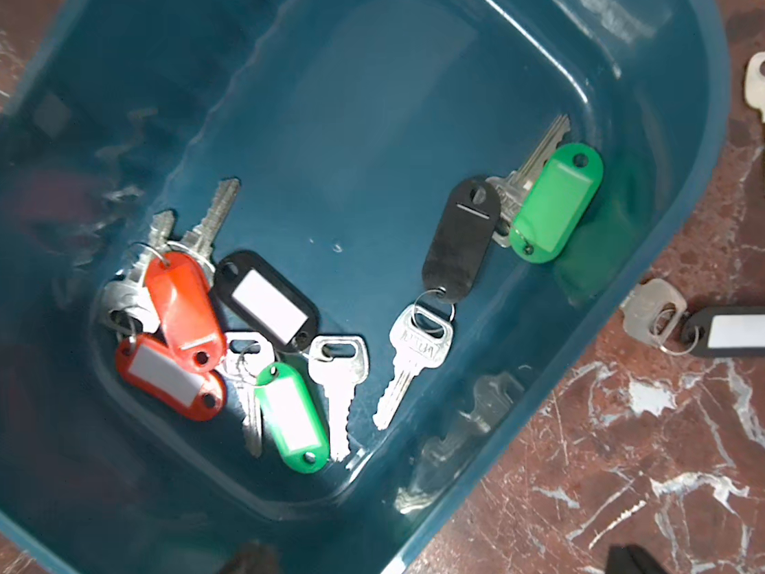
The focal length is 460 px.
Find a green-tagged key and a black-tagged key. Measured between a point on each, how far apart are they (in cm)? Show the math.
Green-tagged key: at (566, 187), depth ~ 18.2 cm
Black-tagged key: at (465, 227), depth ~ 18.7 cm
Offset across the image ~ 4.2 cm
Depth offset = 18.7 - 18.2 = 0.5 cm
Total distance = sqrt(offset across the image**2 + depth offset**2) = sqrt(4.2**2 + 0.5**2) = 4.2 cm
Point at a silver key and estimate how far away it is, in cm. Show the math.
Pixel: (419, 348)
Edge pixels: (376, 426), (433, 312)
Size in the image = sqrt((433 - 376)**2 + (426 - 312)**2) = 127 px
True size ~ 5.3 cm
Depth = focal length * true size / size in the image = 460 * 5.3 / 127 = 19.2 cm
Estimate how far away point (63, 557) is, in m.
0.15
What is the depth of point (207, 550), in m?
0.18
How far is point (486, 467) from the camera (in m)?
0.14
